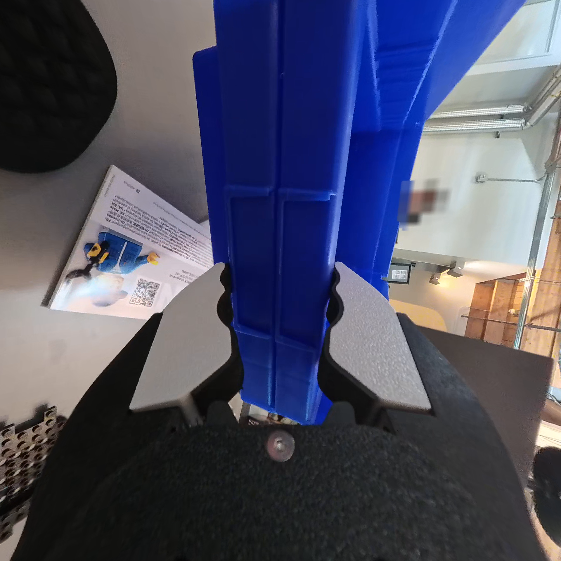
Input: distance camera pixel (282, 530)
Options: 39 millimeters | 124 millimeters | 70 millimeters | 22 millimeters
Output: 39 millimeters
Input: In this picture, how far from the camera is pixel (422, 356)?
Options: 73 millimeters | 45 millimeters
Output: 73 millimeters
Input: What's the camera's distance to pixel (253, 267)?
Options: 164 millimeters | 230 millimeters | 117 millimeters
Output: 117 millimeters
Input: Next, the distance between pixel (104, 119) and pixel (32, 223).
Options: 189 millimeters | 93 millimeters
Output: 93 millimeters
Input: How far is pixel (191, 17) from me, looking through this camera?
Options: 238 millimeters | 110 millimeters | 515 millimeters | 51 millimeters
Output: 238 millimeters
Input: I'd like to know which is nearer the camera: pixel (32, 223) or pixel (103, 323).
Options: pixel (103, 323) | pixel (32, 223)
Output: pixel (32, 223)
